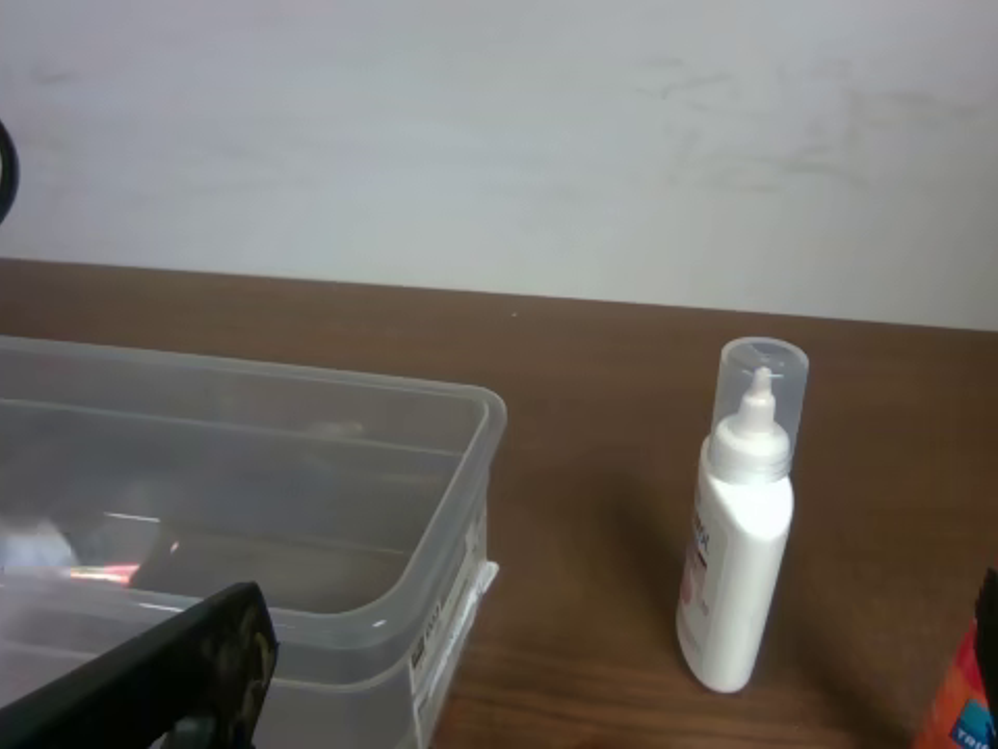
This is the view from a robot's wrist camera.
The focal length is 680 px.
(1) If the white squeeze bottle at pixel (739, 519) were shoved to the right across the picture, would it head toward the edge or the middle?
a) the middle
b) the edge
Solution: b
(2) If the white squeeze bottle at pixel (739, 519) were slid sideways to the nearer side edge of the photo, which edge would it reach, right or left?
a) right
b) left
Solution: a
